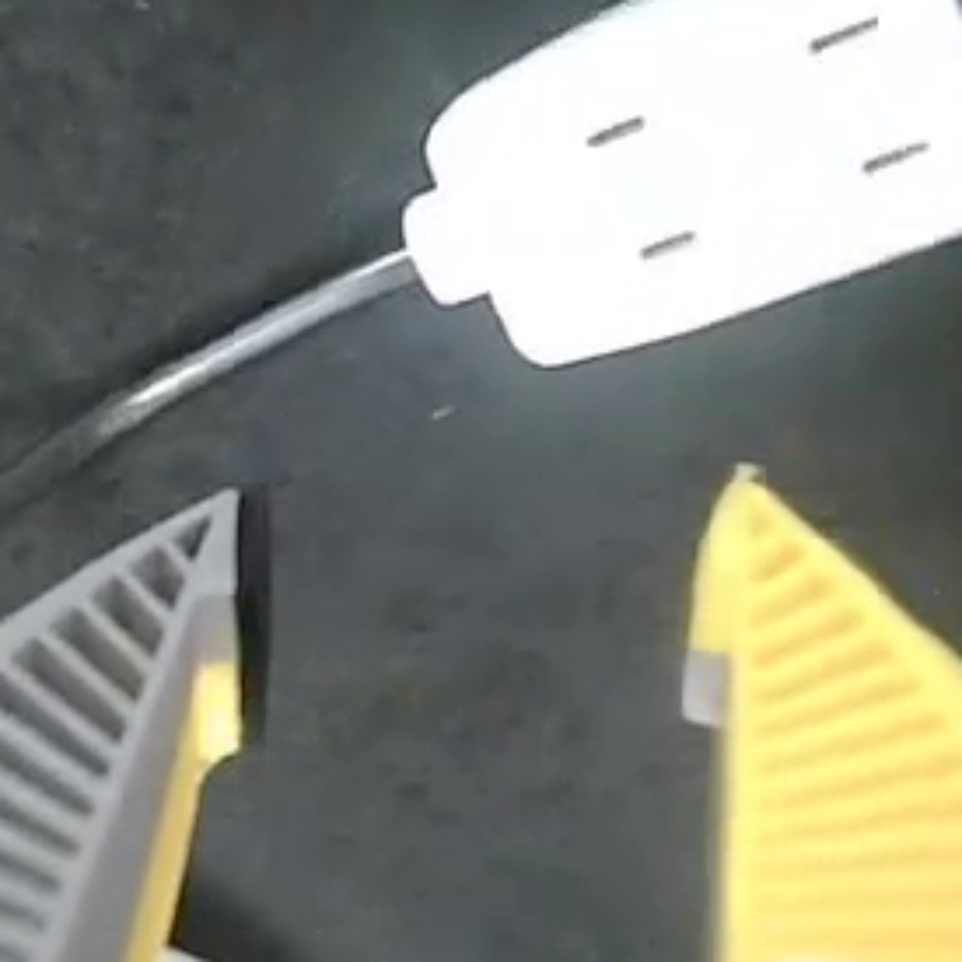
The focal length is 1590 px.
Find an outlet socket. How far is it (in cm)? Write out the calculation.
Location: (725, 145)
Edges: (629, 2), (764, 305)
Size in the image = √((764 − 629)² + (305 − 2)²) = 332 px
Real size ≈ 3.1 cm
Distance from the camera = focal length × real size / size in the image = 1590 × 3.1 / 332 = 14.8 cm
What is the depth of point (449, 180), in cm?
15.6
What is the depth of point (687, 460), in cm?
17.4
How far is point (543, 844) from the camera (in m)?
0.187
